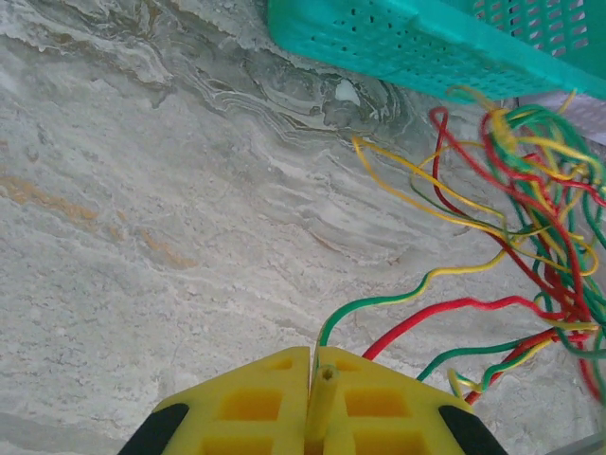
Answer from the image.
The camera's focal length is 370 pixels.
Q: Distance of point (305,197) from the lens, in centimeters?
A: 24.1
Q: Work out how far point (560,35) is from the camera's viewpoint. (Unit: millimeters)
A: 282
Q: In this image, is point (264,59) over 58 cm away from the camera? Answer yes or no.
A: no
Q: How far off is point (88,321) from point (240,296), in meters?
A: 0.076
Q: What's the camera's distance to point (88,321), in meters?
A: 0.175
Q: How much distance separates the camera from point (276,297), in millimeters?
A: 223
